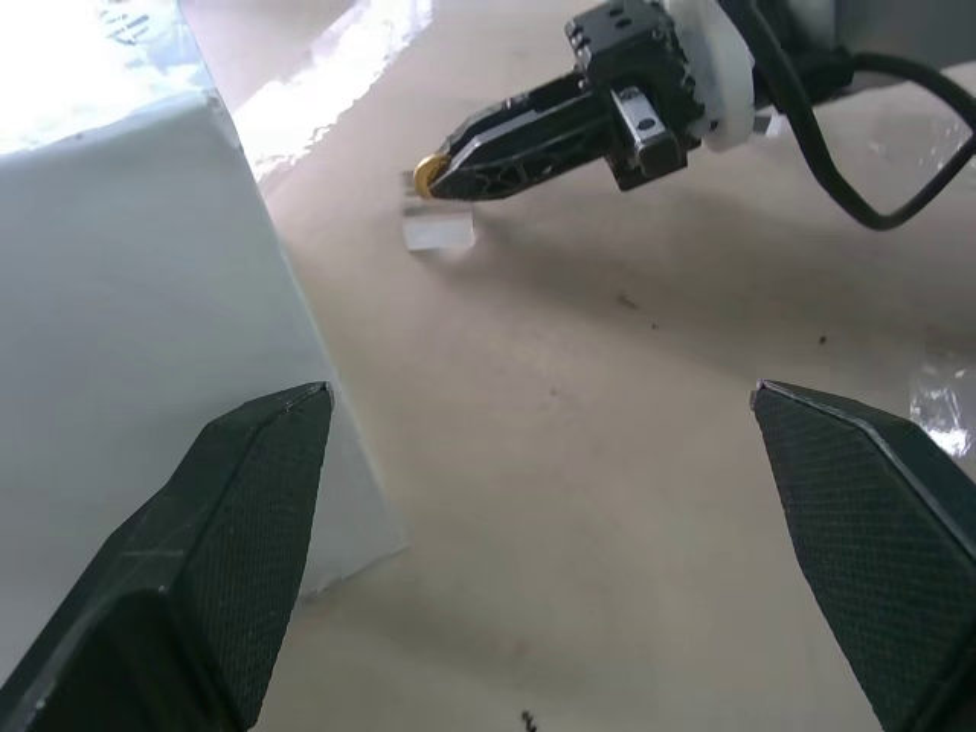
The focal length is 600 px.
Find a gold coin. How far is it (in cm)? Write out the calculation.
Position in the image: (424, 171)
Endpoints: (418, 194), (436, 154)
Size in pixels = √((436 − 418)² + (194 − 154)²) = 44 px
Real size ≈ 1.9 cm
Distance from the camera = focal length × real size ÷ size in pixels = 600 × 1.9 ÷ 44 = 25.9 cm
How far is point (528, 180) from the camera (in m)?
0.23
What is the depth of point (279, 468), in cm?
7.7
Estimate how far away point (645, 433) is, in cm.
19.3
